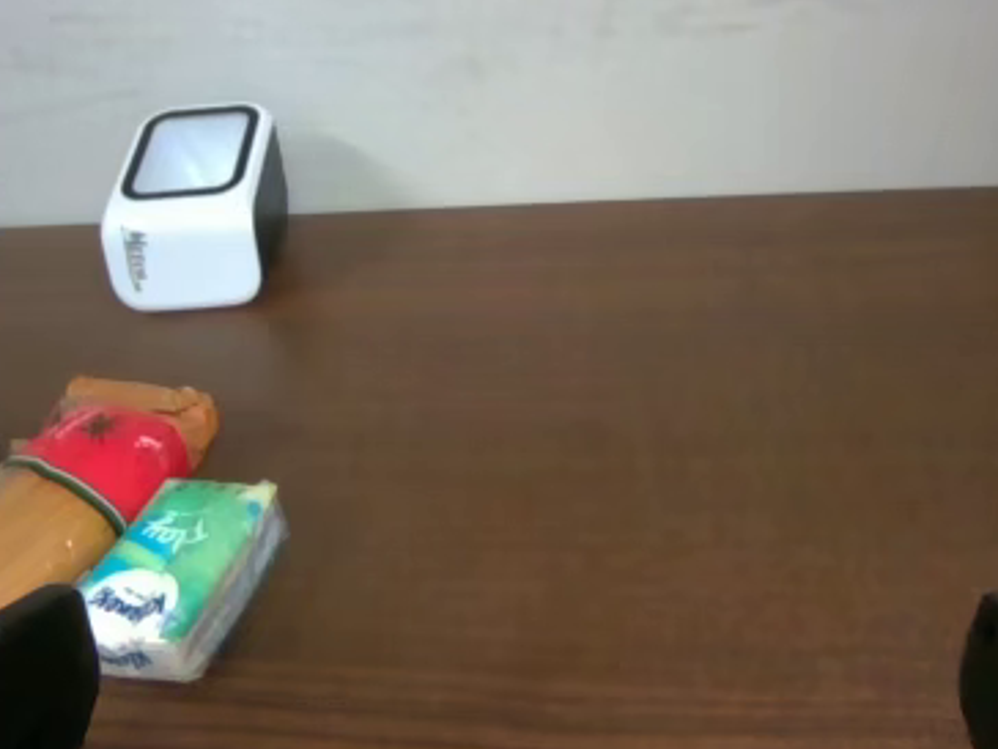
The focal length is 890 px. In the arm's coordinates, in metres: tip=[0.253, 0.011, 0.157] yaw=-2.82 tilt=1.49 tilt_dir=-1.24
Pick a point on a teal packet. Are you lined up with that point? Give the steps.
Teal packet: at (168, 588)
Where the gripper would land if lowered vertically: below the image
Offset right in the image ≈ -0.132 m
Offset up in the image ≈ 0.148 m
Image right, in the arm's axes = (cos(yaw), sin(yaw)) = (cos(-2.82), sin(-2.82)) = (-0.949, -0.316)
Image up, in the arm's axes = (-sin(yaw), cos(yaw)) = (0.316, -0.949)
Move = offset right · image right + offset up · image up = -0.132 · (-0.949, -0.316) + 0.148 · (0.316, -0.949) = (0.172, -0.099) m
Target = tip + move = (0.253, 0.011) + (0.172, -0.099) = (0.425, -0.088) m
Length of the move = √(0.172² + (-0.099)²) = 0.198 m
Lined up (within 0.02 m)? 0.198 ≥ 0.02, so no
